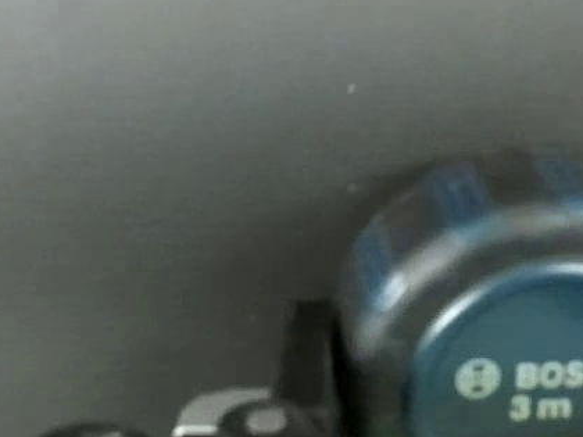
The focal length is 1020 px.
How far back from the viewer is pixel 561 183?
15.0 cm

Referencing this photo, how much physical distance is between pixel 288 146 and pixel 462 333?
0.045 meters

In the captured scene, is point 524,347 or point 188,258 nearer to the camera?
point 524,347

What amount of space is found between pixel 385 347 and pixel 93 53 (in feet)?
0.218

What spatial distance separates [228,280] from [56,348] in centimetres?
3.3

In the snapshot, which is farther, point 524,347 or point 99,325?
point 99,325

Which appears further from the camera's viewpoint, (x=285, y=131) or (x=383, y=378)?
(x=285, y=131)

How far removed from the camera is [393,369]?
5.85 inches

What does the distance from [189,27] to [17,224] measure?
44mm

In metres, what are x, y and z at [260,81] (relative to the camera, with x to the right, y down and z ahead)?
(-0.005, -0.022, 0.168)

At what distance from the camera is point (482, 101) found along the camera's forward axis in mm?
170

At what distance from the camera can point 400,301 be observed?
147mm

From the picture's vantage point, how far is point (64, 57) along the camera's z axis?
16.6 centimetres

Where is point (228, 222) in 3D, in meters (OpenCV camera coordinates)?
(-0.011, 0.001, 0.175)

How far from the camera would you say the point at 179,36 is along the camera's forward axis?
6.51 inches

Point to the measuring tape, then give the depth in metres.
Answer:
[542, 348], 0.148 metres

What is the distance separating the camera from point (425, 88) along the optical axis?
16.9cm

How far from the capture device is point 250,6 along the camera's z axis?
164 mm
